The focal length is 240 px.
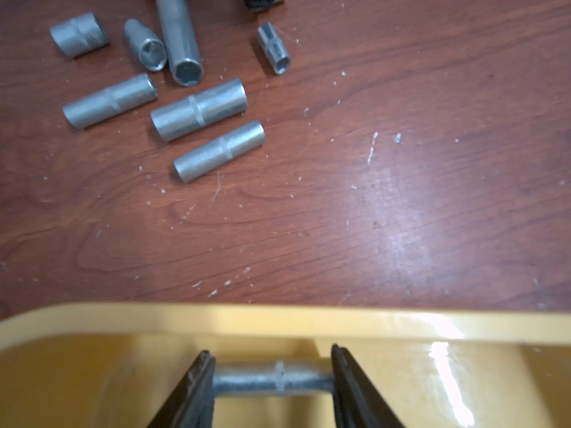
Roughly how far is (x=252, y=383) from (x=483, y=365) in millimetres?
101

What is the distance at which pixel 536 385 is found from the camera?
0.105m

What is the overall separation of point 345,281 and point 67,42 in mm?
189

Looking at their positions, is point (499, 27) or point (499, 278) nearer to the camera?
point (499, 278)

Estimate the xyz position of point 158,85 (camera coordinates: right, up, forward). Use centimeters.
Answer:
(-7.2, 6.8, 13.3)

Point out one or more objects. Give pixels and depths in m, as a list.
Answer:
- grey metal socket (271, 379): 0.084 m

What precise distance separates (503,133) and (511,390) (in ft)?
0.378

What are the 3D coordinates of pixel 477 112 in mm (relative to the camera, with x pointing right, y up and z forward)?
(103, 51, 134)

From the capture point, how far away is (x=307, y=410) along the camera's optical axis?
0.339 feet

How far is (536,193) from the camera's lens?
0.415ft

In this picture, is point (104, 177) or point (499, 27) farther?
point (499, 27)

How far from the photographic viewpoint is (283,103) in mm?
132

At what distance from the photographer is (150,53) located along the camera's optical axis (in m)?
0.133

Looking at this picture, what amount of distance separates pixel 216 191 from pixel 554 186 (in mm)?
172

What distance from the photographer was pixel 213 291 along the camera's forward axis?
0.113m

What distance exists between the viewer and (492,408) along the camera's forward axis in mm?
103

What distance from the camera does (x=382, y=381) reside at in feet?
0.344

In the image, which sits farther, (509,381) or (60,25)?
(60,25)
